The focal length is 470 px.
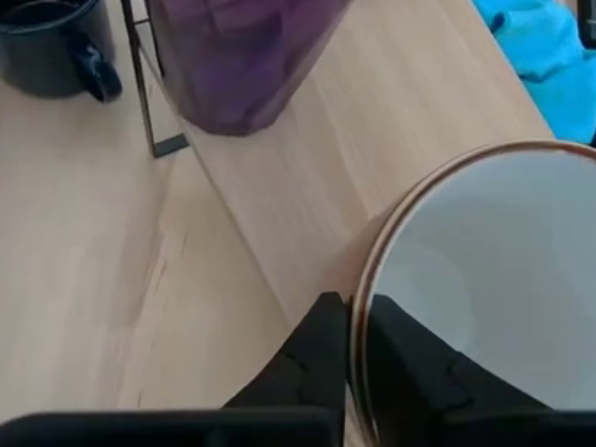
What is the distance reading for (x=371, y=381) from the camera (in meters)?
0.09

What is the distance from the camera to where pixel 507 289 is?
140mm

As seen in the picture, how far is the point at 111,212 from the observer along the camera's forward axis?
0.35 metres

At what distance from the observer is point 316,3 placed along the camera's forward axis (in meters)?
0.14

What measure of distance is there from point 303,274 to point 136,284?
0.17m

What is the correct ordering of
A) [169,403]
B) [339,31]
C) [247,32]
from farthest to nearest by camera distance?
[169,403] → [339,31] → [247,32]

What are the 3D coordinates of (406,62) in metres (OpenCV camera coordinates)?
(0.062, -0.092, 0.267)

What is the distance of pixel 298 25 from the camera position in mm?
147

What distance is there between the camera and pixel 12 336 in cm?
31.5

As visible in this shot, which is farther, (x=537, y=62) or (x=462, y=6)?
(x=537, y=62)

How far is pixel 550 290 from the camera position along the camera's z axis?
13.5 centimetres

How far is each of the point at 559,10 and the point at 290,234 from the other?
40.5cm

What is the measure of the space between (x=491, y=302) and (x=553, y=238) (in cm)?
2.7

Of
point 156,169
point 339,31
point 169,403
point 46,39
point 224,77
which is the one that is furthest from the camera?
point 156,169

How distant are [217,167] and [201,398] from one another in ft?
0.61

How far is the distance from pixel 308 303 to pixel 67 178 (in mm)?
229

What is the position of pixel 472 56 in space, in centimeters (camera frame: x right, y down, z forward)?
(10.6, -10.1, 28.1)

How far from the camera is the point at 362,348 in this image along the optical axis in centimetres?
9.4

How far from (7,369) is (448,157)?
1.005 feet

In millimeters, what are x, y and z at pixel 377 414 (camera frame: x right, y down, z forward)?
(16, 38, 91)

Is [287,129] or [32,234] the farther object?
[32,234]

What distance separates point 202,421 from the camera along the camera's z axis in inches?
1.38

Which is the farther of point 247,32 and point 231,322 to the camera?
point 231,322
